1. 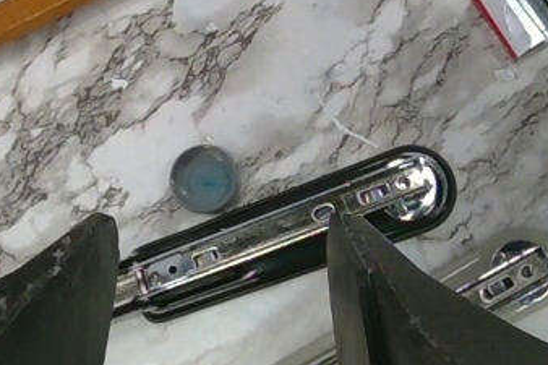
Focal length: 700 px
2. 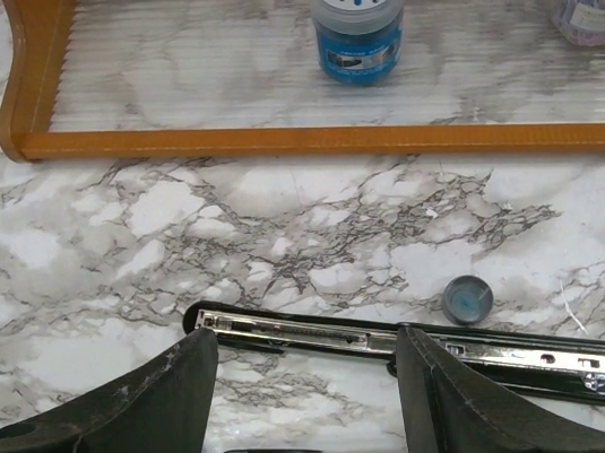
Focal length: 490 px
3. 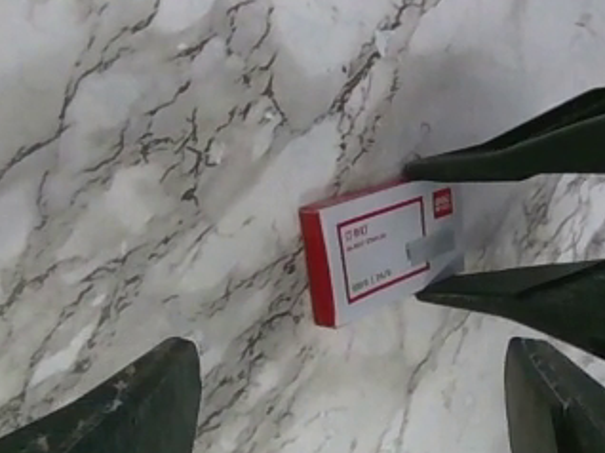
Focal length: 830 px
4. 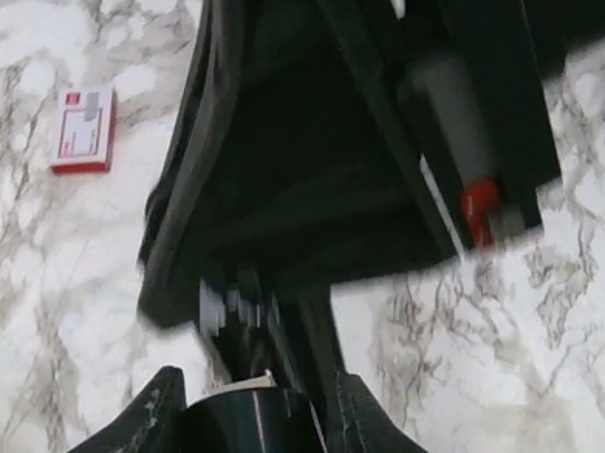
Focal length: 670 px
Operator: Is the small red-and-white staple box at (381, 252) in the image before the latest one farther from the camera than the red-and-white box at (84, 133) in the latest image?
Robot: No
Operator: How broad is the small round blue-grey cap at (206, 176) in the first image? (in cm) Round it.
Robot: 3 cm
